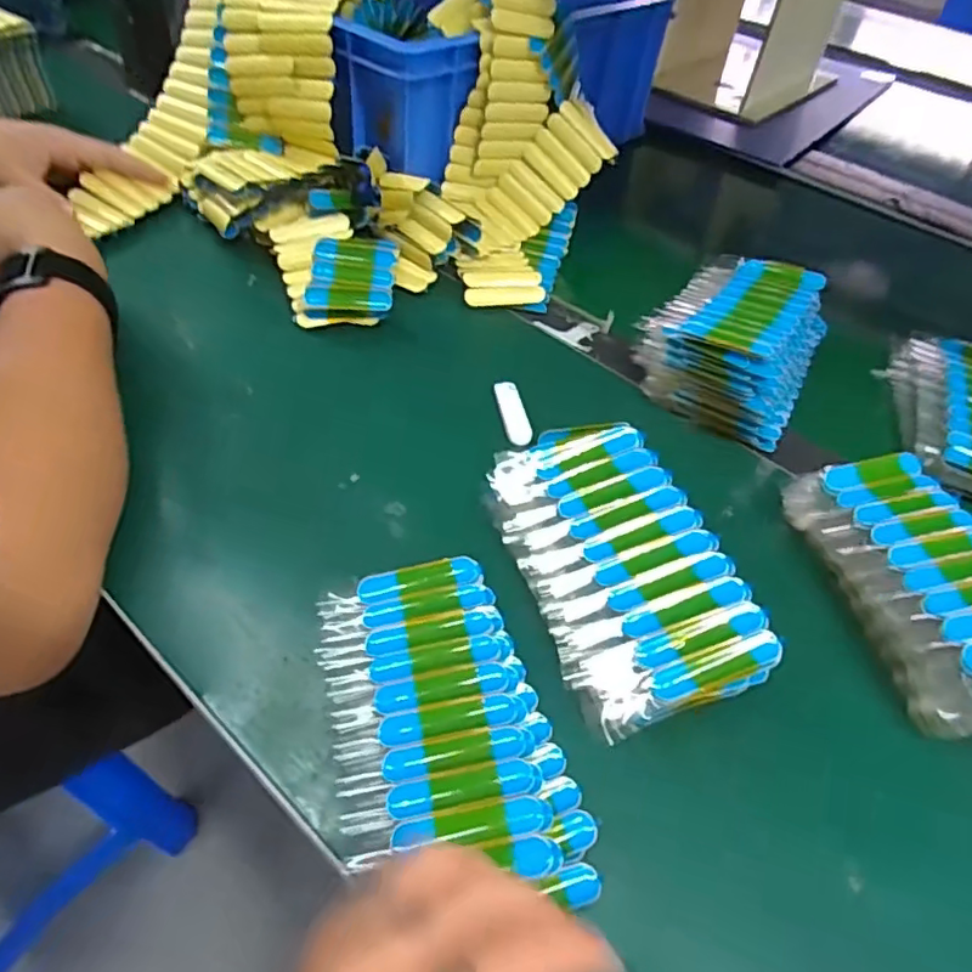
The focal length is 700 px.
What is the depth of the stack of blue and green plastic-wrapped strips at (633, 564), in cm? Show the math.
Edge pixels: (566, 429), (693, 707)
Physical span ~ 16.5 cm
Span in the image = sqrt((693 - 566)**2 + (707 - 429)**2) = 306 px
Depth = focal length * physical span / span in the image = 700 * 16.5 / 306 = 37.7 cm
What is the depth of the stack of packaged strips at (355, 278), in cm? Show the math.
Edge pixels: (304, 290), (393, 290)
Physical span ~ 6.7 cm
Span in the image = 393 - 304 = 89 px
Depth = focal length * physical span / span in the image = 700 * 6.7 / 89 = 52.7 cm
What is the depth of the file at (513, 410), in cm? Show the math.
Edge pixels: (502, 382), (523, 447)
Physical span ~ 4.6 cm
Span in the image = sqrt((523 - 502)**2 + (447 - 382)**2) = 68 px
Depth = focal length * physical span / span in the image = 700 * 4.6 / 68 = 47.4 cm
